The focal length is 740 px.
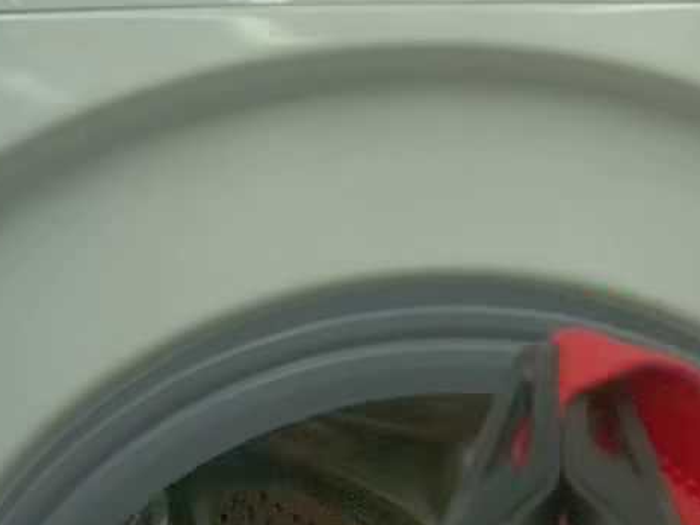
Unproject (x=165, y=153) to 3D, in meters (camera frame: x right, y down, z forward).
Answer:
(-0.051, -0.031, 0.237)

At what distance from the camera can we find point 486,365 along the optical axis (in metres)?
0.210

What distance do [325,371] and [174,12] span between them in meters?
0.110

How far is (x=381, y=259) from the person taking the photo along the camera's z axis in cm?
22.0

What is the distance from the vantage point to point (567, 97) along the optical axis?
205mm

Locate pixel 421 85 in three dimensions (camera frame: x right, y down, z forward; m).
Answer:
(0.021, -0.051, 0.217)

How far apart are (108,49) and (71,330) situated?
8.3 centimetres

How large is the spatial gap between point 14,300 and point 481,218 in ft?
0.462

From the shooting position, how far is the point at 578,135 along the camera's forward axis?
0.673ft

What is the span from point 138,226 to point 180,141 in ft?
0.091

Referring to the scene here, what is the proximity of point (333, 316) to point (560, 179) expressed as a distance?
0.258 feet

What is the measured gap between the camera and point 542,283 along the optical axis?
0.209m

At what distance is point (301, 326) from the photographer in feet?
0.756

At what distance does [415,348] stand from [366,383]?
1.8cm

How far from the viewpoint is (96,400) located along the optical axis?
0.247 meters

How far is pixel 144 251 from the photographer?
0.239 meters

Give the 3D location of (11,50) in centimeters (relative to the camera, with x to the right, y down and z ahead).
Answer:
(-9.1, -5.9, 23.8)

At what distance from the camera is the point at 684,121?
0.641 ft
